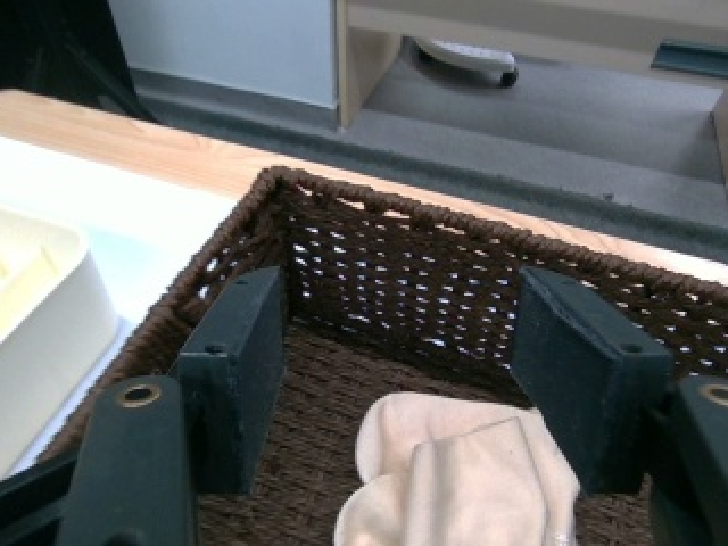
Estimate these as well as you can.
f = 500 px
Q: what's the real distance the wicker basket at column 356, row 228 to the beige socks at column 462, row 478
No need to be exact.
A: 13 cm
Q: what's the real distance the point at column 337, row 440 to the point at column 356, row 53
No need to be exact.
A: 141 cm
Q: what's the real distance the point at column 506, row 169 to the point at column 485, row 123
No need to be exact.
A: 24 cm
